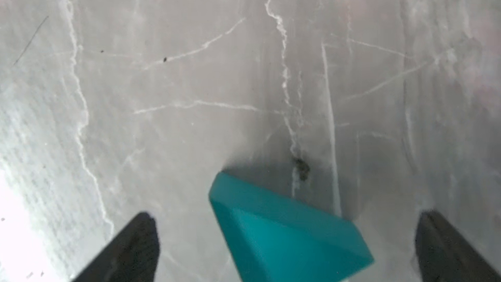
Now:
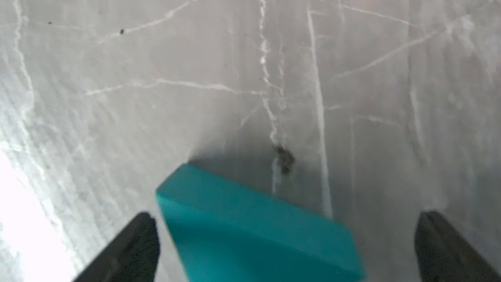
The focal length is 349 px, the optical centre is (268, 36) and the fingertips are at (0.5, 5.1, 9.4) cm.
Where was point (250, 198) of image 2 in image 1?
[276, 200]
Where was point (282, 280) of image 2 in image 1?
[307, 265]
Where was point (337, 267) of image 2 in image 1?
[352, 253]
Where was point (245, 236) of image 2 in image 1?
[279, 232]
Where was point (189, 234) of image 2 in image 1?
[233, 228]
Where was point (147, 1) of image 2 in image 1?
[187, 34]
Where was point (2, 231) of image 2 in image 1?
[59, 232]
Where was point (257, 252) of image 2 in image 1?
[288, 245]
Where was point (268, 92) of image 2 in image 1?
[289, 112]
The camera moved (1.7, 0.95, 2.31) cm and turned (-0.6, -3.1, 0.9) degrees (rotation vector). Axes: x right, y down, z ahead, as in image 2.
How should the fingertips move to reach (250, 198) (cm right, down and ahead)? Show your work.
Match in image 1: (276, 200)
Lens distortion: small
Corrected for the turn = (276, 200) rotated by (0.6, 3.1, -0.9) degrees = (297, 196)
Disparity in x = 297 − 250 = 47 px
Pixels from centre = 297 − 268 = 29 px
Depth = (focal length × move right − pixels from centre × move ahead) ÷ disparity = (349 × 1.7 − 29 × 2.31) ÷ 47 = (593.3 − 66.99) ÷ 47 = 526.31 ÷ 47 = 11.2 cm
Right of the camera ≈ -0.6 cm
Down from the camera ≈ 4.8 cm
From the fingertips = (right, down, depth) − fingertips = (-0.6, 4.8, 11.2) − (0.5, 5.1, 9.4) = (-1.1, -0.3, 1.8) cm
Is that point where the fingertips would close? no
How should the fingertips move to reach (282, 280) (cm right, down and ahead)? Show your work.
Match in image 1: (307, 265)
Lens distortion: small
Corrected for the turn = (307, 265) rotated by (0.6, 3.1, -0.9) degrees = (330, 261)
Disparity in x = 330 − 282 = 48 px
Pixels from centre = 330 − 268 = 62 px
Depth = (focal length × move right − pixels from centre × move ahead) ÷ disparity = (349 × 1.7 − 62 × 2.31) ÷ 48 = (593.3 − 143.22) ÷ 48 = 450.08 ÷ 48 = 9.4 cm
Right of the camera ≈ 0.4 cm
Down from the camera ≈ 6.1 cm
From the fingertips = (right, down, depth) − fingertips = (0.4, 6.1, 9.4) − (0.5, 5.1, 9.4) = (-0.1, 1.0, 0.0) cm
Is that point where the fingertips would close? yes
